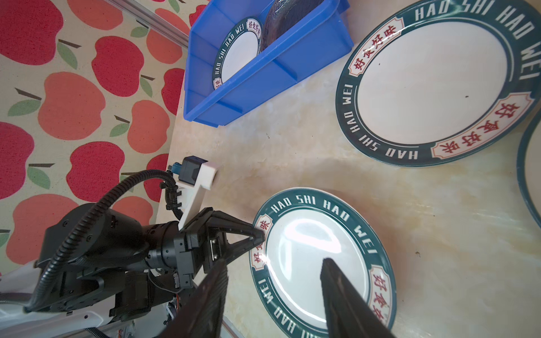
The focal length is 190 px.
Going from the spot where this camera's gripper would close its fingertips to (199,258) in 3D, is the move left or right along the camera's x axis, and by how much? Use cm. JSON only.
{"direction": "left", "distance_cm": 9.3}

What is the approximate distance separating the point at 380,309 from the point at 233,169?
0.34 m

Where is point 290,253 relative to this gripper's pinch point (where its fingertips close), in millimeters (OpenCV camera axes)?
(23, 67, 165)

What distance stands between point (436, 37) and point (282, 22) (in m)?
0.25

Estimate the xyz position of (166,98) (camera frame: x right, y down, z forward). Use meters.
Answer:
(-0.431, -0.240, 0.760)

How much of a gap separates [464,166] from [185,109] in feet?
1.52

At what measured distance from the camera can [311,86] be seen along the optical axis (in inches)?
12.77

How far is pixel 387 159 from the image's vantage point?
215 millimetres

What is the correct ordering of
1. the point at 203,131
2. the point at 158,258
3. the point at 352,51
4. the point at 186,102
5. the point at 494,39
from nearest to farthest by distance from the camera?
the point at 494,39 → the point at 158,258 → the point at 352,51 → the point at 186,102 → the point at 203,131

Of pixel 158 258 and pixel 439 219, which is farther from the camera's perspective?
pixel 158 258

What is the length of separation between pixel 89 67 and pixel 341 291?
86.1cm

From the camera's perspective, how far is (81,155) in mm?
589

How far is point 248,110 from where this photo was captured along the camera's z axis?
42.1cm

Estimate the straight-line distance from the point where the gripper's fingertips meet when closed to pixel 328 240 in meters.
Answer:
0.16

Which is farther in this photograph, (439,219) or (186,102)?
(186,102)

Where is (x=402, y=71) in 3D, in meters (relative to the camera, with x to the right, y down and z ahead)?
(0.157, -0.104, 0.231)

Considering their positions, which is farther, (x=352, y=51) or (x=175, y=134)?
(x=175, y=134)

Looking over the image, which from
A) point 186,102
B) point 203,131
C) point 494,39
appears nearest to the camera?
point 494,39

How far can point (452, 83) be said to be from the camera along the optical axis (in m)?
0.20

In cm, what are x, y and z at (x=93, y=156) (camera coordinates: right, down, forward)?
(-58.5, -1.8, 61.1)

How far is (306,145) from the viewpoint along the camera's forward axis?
313 mm

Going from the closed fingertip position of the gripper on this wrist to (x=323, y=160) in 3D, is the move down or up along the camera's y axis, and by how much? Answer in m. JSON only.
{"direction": "up", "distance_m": 0.053}

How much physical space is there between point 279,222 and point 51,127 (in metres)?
0.72

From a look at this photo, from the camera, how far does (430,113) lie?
0.21 meters

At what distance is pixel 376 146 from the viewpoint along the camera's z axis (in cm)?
22.9

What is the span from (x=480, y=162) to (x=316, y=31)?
0.22 m

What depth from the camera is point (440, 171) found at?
0.19 meters
